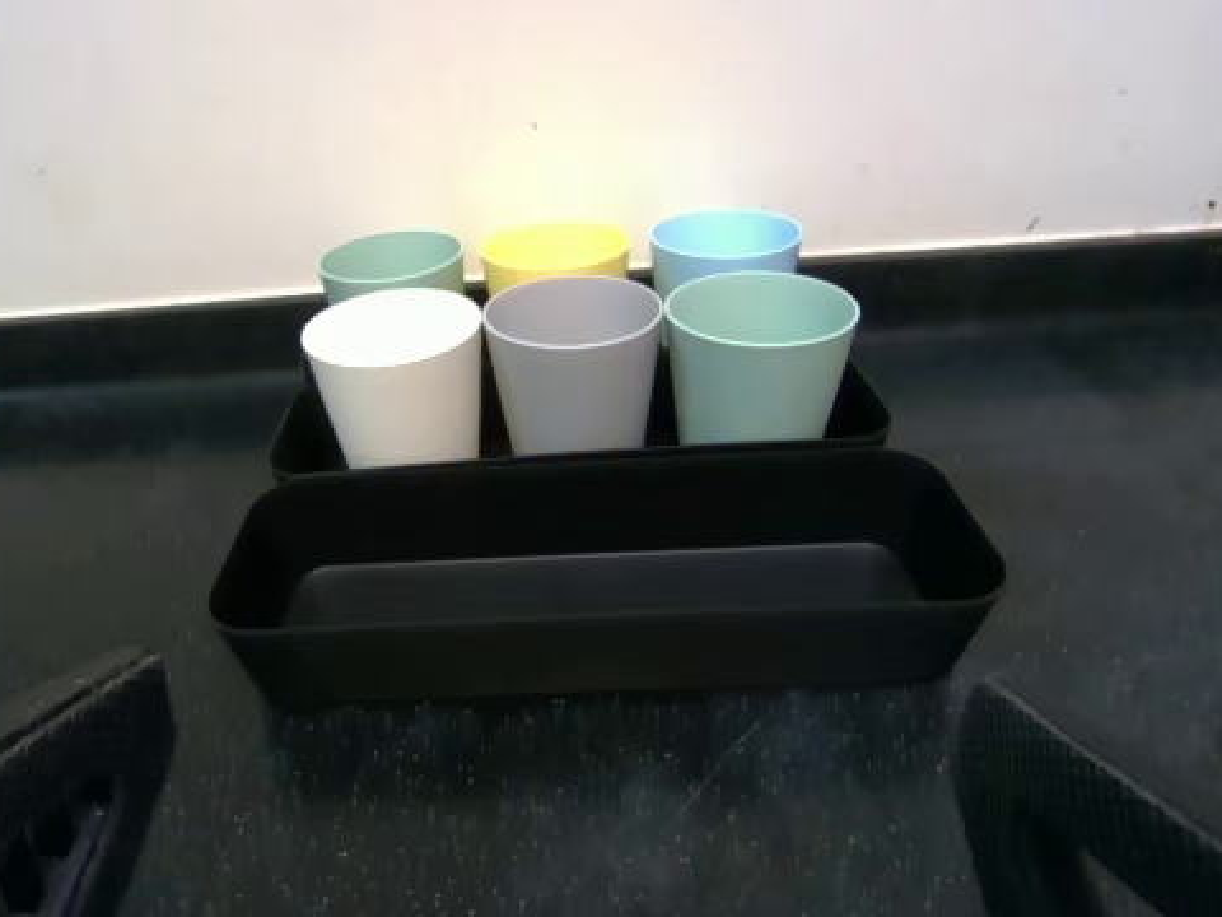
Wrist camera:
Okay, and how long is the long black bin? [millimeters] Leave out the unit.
261
